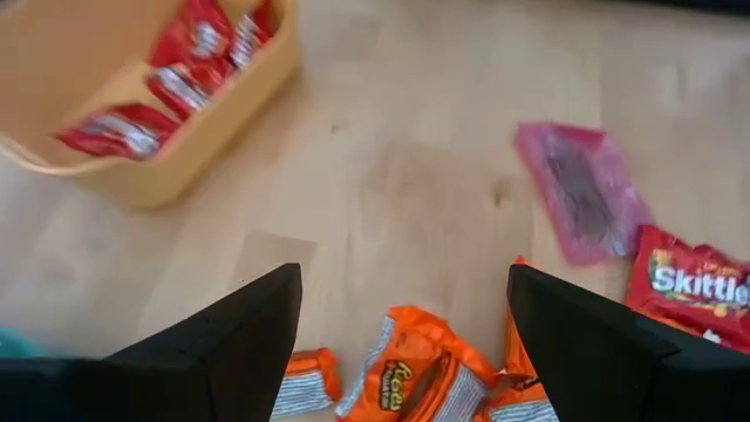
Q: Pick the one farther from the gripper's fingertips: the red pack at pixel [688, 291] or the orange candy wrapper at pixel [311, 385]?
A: The red pack
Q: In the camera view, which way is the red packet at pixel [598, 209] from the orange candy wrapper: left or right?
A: Right
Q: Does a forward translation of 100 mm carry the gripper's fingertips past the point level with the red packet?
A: No
